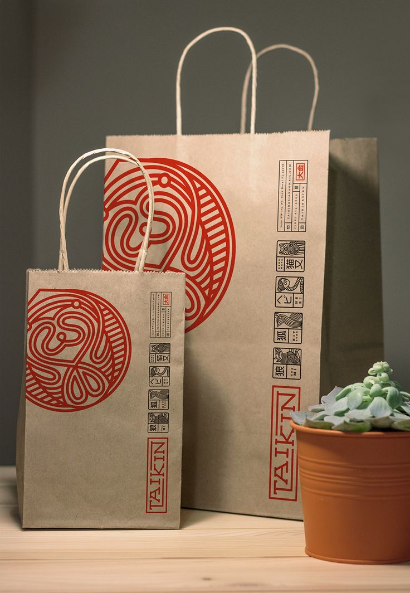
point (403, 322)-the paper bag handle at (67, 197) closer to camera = the paper bag handle at (67, 197)
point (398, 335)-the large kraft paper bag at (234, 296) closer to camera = the large kraft paper bag at (234, 296)
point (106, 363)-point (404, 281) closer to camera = point (106, 363)
